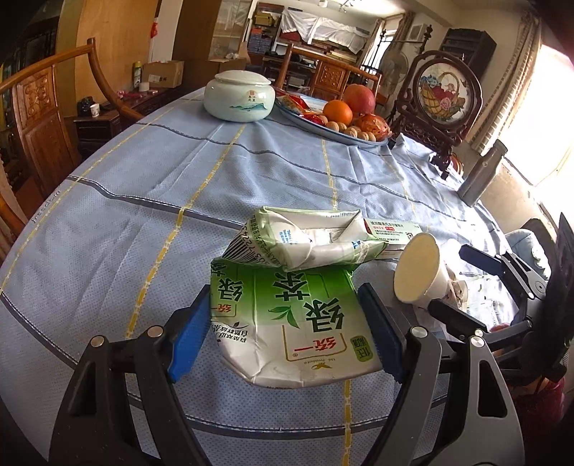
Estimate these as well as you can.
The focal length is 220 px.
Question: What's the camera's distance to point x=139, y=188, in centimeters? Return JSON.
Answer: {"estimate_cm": 19.4}

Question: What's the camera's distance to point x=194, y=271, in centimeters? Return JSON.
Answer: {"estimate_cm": 15.8}

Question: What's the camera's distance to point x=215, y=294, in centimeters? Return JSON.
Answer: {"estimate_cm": 10.5}

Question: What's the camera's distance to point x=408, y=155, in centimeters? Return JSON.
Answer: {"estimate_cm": 55.6}

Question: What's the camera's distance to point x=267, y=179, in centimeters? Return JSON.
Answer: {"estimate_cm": 26.4}

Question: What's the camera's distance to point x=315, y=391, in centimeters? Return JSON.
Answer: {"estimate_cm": 11.8}

